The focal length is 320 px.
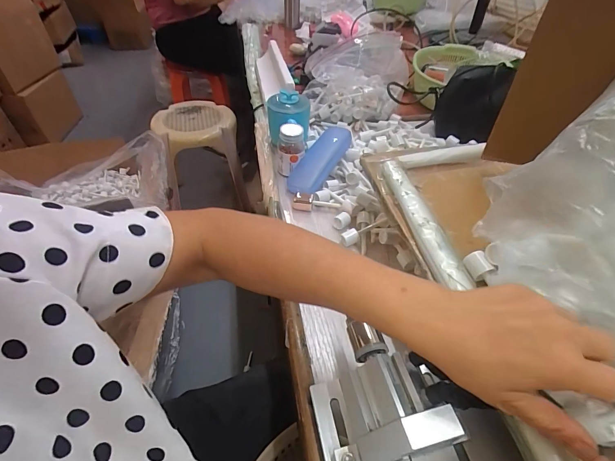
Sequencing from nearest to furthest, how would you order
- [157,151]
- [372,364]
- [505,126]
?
[372,364] < [505,126] < [157,151]

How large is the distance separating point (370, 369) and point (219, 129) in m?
1.17

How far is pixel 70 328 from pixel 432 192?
0.37 metres

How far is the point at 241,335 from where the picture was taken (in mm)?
1181

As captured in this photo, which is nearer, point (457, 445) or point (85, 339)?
point (85, 339)

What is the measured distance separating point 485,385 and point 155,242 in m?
0.23

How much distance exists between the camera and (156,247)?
0.736 ft

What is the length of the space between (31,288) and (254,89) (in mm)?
864

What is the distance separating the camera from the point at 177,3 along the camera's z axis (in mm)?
1552

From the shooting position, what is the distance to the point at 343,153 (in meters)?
0.57

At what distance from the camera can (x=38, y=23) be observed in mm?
1756

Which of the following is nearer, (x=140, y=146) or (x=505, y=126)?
(x=505, y=126)

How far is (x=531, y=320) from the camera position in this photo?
187mm

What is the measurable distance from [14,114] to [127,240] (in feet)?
6.93

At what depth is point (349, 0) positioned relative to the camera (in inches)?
54.26

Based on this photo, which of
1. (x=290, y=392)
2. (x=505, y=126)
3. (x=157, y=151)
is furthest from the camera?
(x=157, y=151)

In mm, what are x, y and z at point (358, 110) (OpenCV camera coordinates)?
(105, -248, 662)

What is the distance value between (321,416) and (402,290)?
0.509ft

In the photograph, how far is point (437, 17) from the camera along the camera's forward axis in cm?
130.2

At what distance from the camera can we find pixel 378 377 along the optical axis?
0.25m

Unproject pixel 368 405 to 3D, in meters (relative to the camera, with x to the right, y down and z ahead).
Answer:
(0.047, 0.135, 0.246)

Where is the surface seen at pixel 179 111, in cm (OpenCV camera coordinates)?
(-54.3, -50.7, 136.5)

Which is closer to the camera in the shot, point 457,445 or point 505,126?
point 457,445
